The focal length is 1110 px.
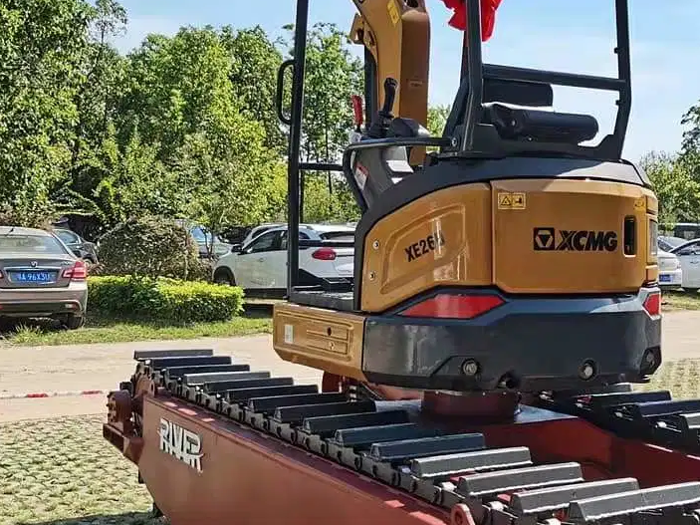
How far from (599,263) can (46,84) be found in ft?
55.6

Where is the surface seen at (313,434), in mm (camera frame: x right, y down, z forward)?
(-151, 727, 4714)

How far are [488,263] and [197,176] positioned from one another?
18977mm

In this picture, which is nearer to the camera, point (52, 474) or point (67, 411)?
point (52, 474)

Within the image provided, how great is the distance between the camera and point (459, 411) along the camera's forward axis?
501 cm

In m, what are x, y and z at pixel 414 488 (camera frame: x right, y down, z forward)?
(0.23, 0.81, 3.97)

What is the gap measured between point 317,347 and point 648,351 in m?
1.52

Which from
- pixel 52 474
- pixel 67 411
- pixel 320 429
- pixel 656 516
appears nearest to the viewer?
pixel 656 516

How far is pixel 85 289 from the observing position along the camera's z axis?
16739mm

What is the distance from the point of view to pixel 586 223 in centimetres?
426

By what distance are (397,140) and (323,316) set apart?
0.90m

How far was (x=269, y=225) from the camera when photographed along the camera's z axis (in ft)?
75.7

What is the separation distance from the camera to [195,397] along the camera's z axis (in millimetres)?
6211

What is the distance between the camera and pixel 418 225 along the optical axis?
438 centimetres

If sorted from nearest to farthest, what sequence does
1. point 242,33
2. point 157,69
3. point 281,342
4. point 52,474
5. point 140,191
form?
point 281,342 < point 52,474 < point 140,191 < point 157,69 < point 242,33

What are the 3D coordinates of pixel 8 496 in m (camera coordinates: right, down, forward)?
(-2.20, 1.52, 7.52)

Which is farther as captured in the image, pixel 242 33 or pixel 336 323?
pixel 242 33

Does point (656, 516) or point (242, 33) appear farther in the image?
point (242, 33)

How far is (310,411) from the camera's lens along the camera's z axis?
16.7 feet

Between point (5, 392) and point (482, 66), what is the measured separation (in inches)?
346

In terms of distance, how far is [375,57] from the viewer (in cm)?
616

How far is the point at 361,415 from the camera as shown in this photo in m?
4.94

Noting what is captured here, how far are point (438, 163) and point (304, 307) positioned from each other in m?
1.25
